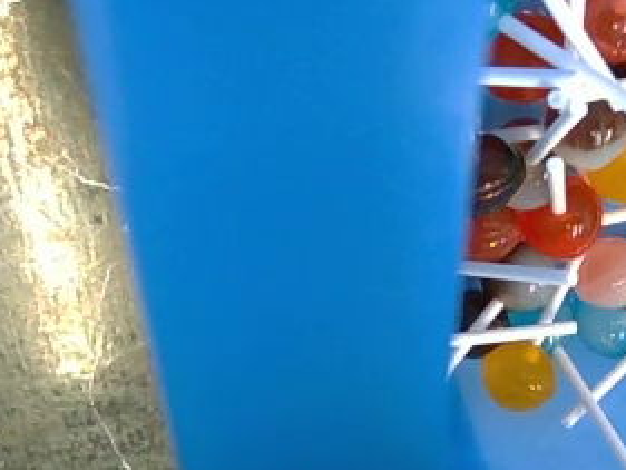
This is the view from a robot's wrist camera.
distance camera point (214, 183)
I need it in centimeters.
Answer: Approximately 3.5 cm
Estimate how far point (99, 417) lies from point (72, 417) in the physical scene. I need it in centimeters.
Answer: Approximately 0.7 cm
Distance between point (210, 393) and point (123, 319) please
I need it in centimeters.
Answer: Approximately 20.5 cm
What distance is point (99, 417) from the camera at in centimeters?
Answer: Approximately 24.9 cm
What's the distance between point (326, 125) and point (214, 183) in centimeters?
Answer: Approximately 0.5 cm
Tell me if point (123, 319) is farther away than point (326, 125).
Answer: Yes
Please determine whether point (210, 393) is closer to the camera than point (114, 201).
Answer: Yes
How far does point (72, 417) lie from the point of view of this shot in centimeters?
Answer: Approximately 24.7 cm
